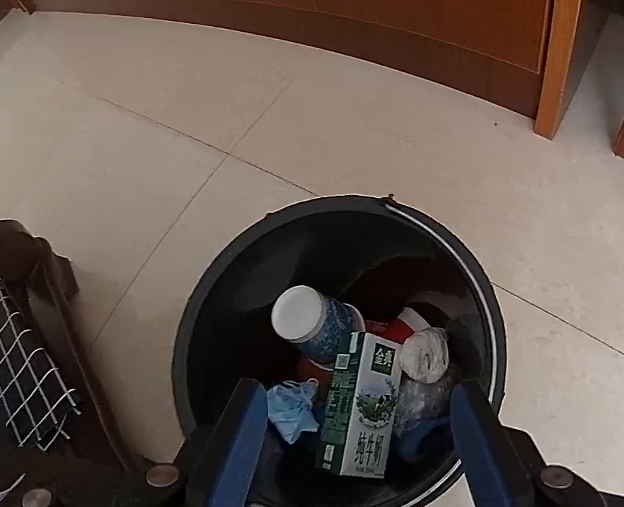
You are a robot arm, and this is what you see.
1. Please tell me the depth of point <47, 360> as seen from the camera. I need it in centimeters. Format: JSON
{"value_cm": 52.6}
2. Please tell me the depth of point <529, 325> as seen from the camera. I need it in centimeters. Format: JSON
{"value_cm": 48.0}
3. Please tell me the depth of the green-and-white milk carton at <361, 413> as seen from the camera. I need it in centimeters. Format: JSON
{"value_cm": 36.2}
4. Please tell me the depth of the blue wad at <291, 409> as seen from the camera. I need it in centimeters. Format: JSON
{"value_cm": 41.6}
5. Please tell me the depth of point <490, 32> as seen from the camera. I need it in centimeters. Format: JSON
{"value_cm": 49.7}
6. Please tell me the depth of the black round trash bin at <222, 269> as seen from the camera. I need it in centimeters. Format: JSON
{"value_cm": 34.5}
